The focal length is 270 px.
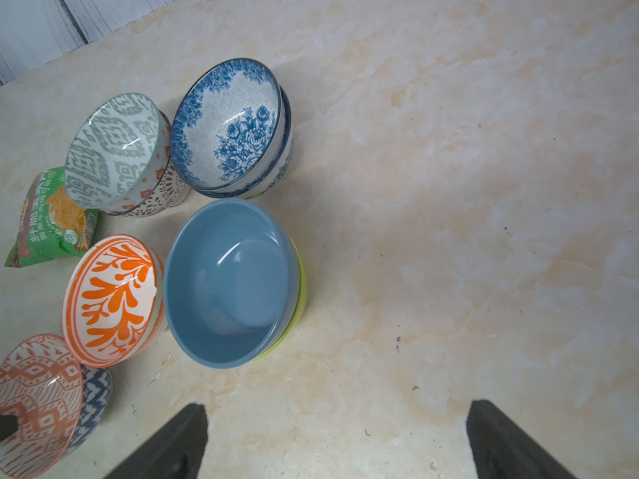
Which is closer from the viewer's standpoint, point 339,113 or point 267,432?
point 267,432

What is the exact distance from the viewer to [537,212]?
0.203 metres

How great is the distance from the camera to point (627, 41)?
21.0 cm

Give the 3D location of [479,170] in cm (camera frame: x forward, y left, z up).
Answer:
(22.5, -13.8, 5.5)

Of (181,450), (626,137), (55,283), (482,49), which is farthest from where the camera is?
(55,283)

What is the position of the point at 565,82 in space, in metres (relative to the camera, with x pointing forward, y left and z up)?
(0.218, -0.207, 0.123)

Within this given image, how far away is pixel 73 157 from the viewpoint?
0.940 ft

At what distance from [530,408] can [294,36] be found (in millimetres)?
406

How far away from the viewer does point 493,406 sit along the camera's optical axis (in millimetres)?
81

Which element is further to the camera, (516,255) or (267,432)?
(267,432)

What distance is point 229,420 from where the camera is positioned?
248 millimetres

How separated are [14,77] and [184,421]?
2.546 ft

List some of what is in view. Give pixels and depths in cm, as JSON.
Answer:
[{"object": "blue bowl", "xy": [234, 281], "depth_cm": 24.7}]

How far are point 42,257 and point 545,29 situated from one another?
0.584 m

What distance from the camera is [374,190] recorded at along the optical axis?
0.825ft

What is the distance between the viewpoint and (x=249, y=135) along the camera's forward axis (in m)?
0.290

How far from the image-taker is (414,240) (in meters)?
0.229

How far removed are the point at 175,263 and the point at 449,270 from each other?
22.2cm
